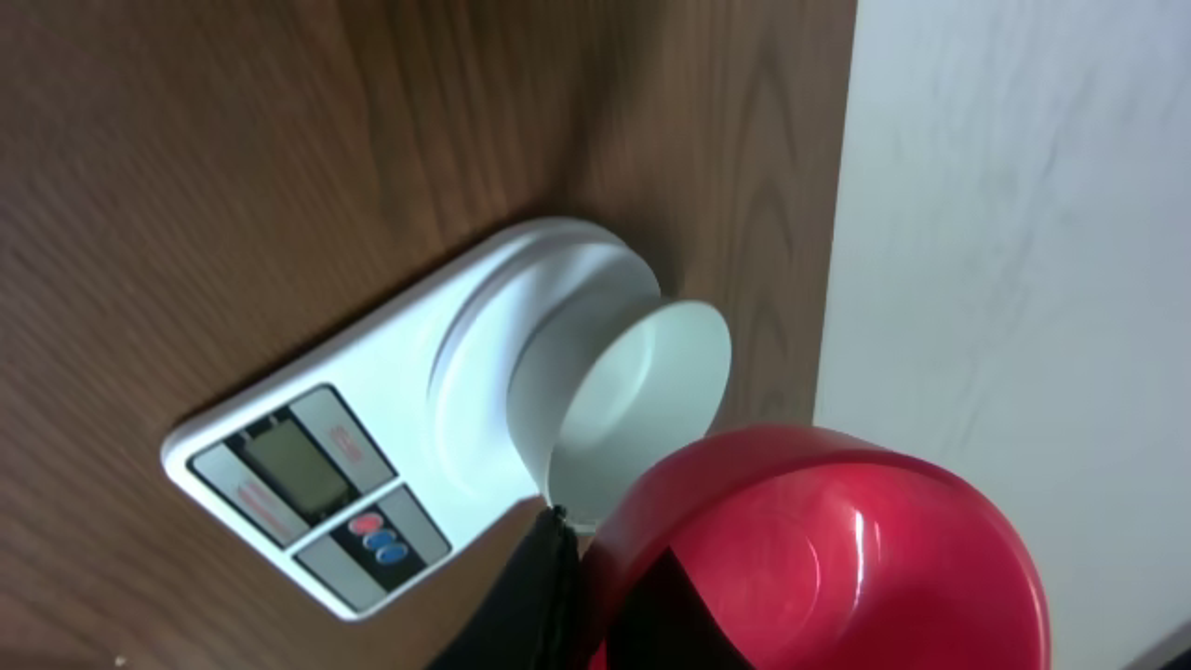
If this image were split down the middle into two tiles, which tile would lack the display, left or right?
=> Right.
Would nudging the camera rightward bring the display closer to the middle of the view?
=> No.
